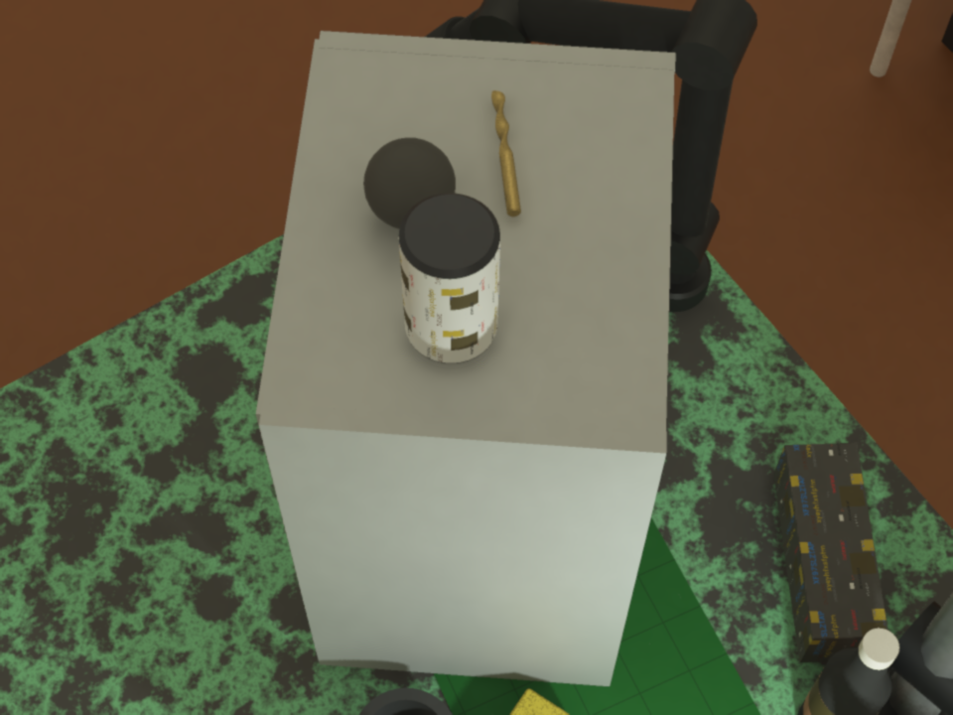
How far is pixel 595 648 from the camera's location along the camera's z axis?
148.5cm

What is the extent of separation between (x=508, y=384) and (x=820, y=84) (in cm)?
177.9

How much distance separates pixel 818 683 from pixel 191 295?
78.2cm

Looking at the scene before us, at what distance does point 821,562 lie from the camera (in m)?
1.57

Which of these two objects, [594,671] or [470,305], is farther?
[594,671]

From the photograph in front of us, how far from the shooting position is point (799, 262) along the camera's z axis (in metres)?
2.60

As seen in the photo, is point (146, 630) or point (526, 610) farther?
point (146, 630)

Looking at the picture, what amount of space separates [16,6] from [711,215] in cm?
161.4

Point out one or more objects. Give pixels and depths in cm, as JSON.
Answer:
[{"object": "bottle", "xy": [855, 678], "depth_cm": 140.1}]

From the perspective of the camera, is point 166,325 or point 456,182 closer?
point 456,182

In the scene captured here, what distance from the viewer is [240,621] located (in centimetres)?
161.0

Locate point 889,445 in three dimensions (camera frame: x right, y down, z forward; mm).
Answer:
(615, 131, 2444)

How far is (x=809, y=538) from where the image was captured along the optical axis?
1578 mm

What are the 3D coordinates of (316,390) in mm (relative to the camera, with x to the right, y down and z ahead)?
(-112, 23, 1145)

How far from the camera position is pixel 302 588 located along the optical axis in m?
1.41

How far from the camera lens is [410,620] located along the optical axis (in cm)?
145.6

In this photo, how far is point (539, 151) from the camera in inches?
48.96

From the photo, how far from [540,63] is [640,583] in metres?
0.58
